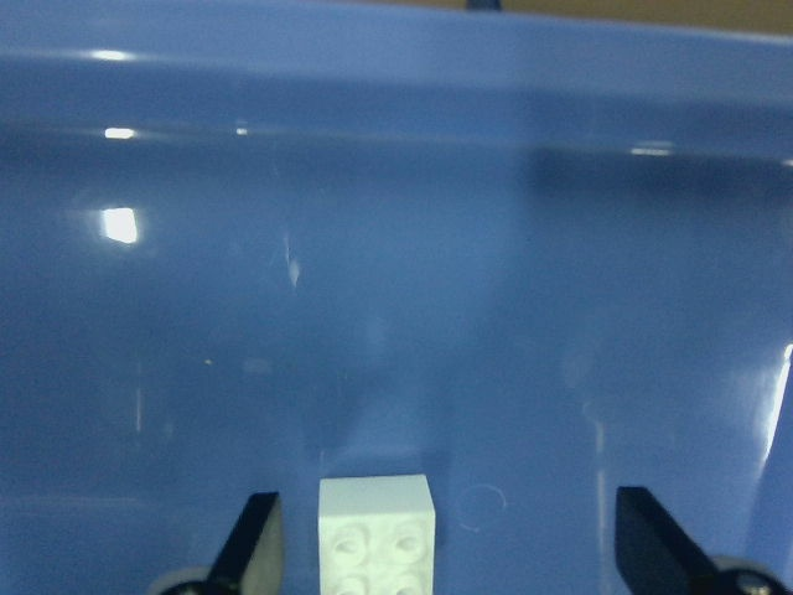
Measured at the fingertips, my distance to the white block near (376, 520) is 0.02 metres.
